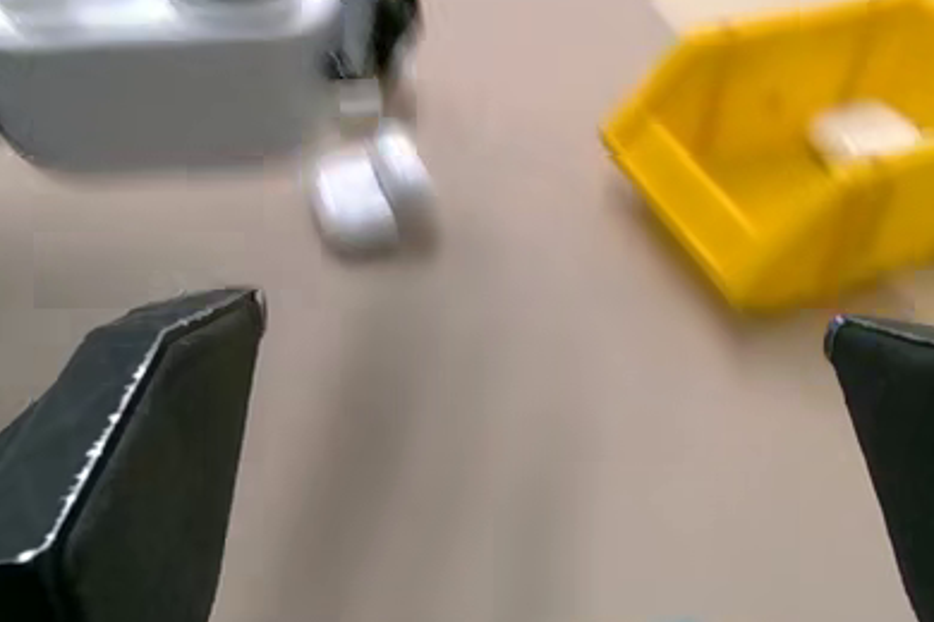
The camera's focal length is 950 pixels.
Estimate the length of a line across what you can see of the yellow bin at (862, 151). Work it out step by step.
Actual span ~ 12.4 cm
Endpoints: (812, 11), (903, 266)
Apparent span = sqrt((903 - 812)**2 + (266 - 11)**2) = 271 px
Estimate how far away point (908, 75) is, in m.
0.45
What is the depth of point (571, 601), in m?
0.30
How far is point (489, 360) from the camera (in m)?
0.37
